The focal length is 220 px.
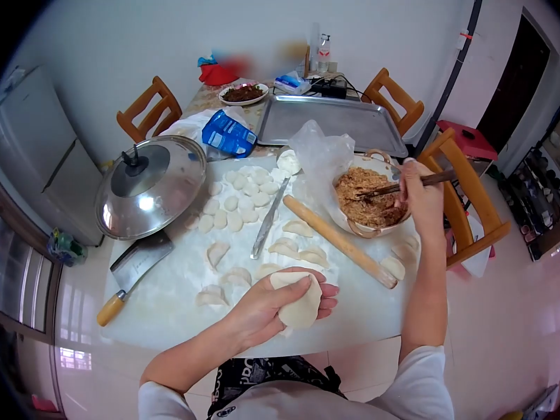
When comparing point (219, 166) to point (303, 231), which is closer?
point (303, 231)

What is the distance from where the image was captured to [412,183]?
250mm

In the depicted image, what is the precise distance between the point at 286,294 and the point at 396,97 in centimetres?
97.2

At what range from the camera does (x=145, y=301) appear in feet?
1.125

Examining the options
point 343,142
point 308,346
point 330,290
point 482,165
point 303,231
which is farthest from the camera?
point 482,165

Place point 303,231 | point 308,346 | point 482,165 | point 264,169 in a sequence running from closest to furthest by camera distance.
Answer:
point 308,346 → point 303,231 → point 264,169 → point 482,165

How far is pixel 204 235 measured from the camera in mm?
433

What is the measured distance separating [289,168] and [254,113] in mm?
359

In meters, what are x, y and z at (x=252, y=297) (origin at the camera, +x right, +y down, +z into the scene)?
(-0.034, 0.103, 0.238)

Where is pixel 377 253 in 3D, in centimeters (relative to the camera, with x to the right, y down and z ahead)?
(20.0, 8.9, 40.6)

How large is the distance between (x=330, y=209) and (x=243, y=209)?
0.189 metres

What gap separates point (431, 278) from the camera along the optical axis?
0.799 ft

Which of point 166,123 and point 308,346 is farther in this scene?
point 166,123

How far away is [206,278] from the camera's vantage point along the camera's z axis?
0.381 m

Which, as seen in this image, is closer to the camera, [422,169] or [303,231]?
[422,169]

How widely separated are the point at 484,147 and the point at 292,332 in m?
1.679

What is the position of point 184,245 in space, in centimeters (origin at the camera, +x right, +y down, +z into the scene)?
(-20.4, 7.1, 42.1)

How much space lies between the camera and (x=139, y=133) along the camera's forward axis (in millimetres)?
764

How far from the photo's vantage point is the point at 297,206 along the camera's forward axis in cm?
44.5

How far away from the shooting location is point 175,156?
16.89 inches

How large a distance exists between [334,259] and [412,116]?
26.24 inches

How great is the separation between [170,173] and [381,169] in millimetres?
460

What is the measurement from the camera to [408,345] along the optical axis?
0.266 m
